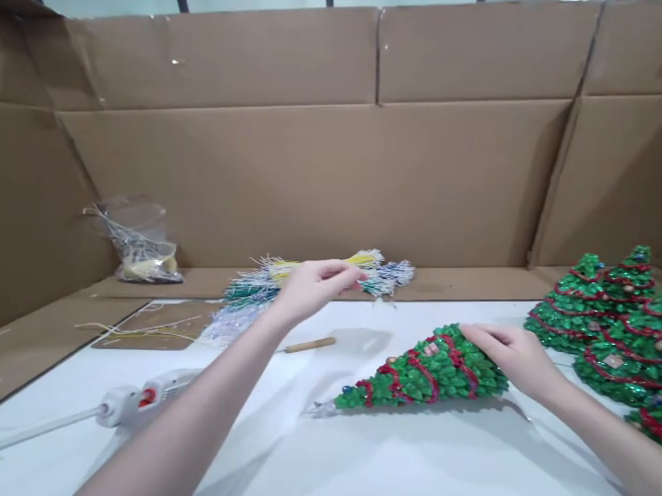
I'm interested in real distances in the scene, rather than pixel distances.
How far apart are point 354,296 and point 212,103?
54.4cm

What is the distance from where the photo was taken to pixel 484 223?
25.66 inches

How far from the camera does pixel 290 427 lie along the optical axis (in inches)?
12.37

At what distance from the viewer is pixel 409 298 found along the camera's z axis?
0.574m

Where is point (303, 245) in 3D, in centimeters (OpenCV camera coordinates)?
(-6.0, -0.7, 71.8)

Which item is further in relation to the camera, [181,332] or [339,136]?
[339,136]

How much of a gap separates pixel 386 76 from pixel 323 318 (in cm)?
56.1

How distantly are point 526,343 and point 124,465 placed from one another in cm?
33.8

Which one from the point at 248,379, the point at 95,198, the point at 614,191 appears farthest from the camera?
the point at 95,198

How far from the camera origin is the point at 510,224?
0.645 metres

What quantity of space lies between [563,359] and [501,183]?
1.408 feet

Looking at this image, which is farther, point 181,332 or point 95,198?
point 95,198

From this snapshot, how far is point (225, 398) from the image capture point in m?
0.253

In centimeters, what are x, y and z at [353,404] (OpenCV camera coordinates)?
(2.3, 21.1, 31.5)

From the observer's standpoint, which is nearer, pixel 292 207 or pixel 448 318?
pixel 448 318

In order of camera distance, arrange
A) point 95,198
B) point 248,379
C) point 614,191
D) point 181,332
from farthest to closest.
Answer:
point 95,198
point 614,191
point 181,332
point 248,379

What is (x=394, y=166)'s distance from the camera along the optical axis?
62.3 cm

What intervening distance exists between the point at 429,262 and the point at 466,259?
3.28 inches

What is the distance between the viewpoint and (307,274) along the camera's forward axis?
0.326 m

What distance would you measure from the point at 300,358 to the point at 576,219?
64.3 centimetres

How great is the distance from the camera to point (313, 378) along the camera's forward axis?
38.4 centimetres

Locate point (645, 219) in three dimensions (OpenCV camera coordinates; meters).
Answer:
(0.640, -0.076, 0.598)

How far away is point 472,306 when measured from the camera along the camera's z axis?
0.537 metres
